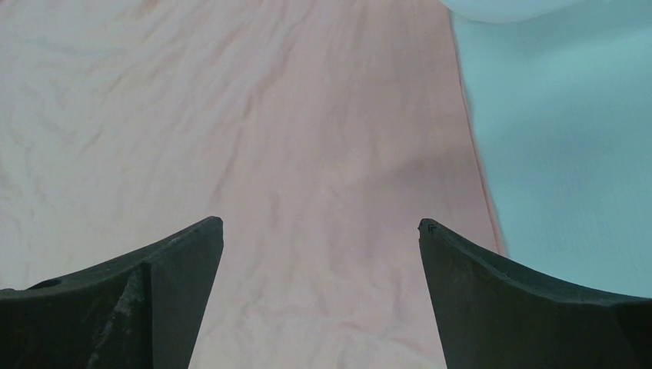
Q: Quick one: depth of the spot at (296, 102) (cm)? Number only.
A: 26.4
Q: Please tell me whether the spot at (143, 213) or the spot at (393, 104) is farther from the camera.
A: spot at (143, 213)
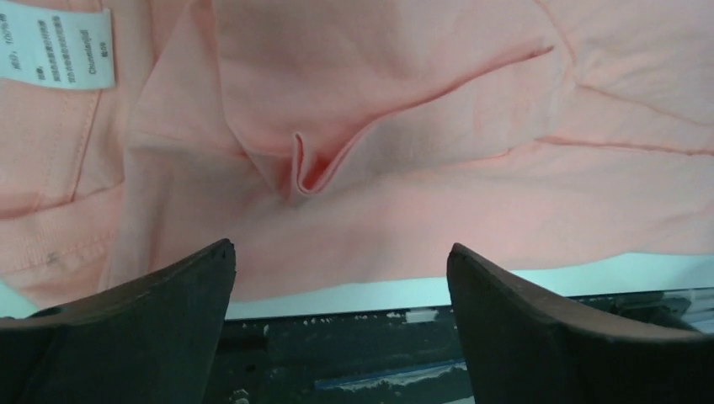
Q: Quick one: depth of the spot at (222, 295) (cm)? Number only.
A: 13.3
Q: Please tell me whether the spot at (226, 183) or the spot at (71, 79) is farther from the camera.
A: spot at (226, 183)
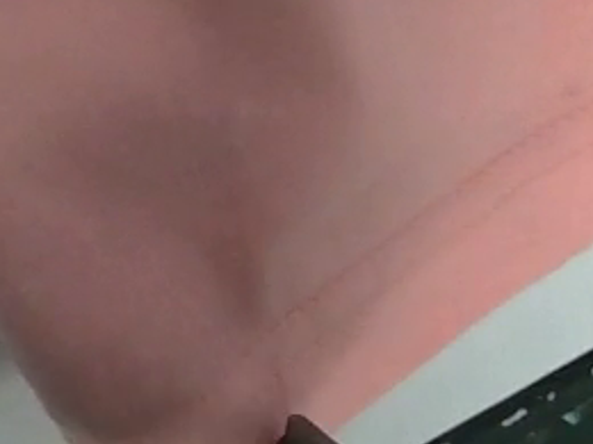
Q: Quick one: depth of the spot at (124, 390) (cm)? Number only.
A: 13.4
Q: Please tell me whether the spot at (122, 274) or the spot at (575, 426) is farther from the camera.
A: spot at (575, 426)
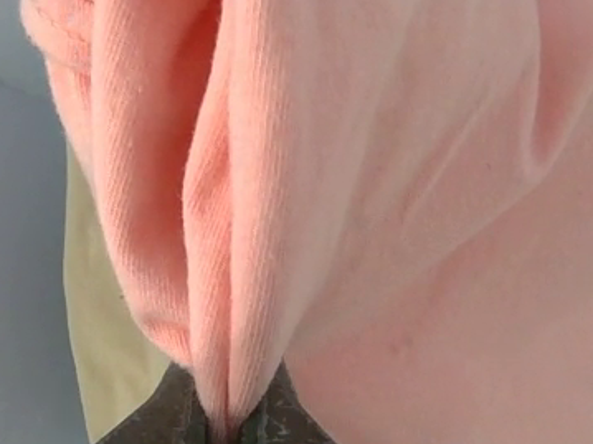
Q: Quick one: depth of the spot at (443, 132) (cm)? Number only.
A: 15.4
Q: Please tell me whether the spot at (316, 208) or the spot at (565, 101) is farther from the camera.
A: spot at (565, 101)
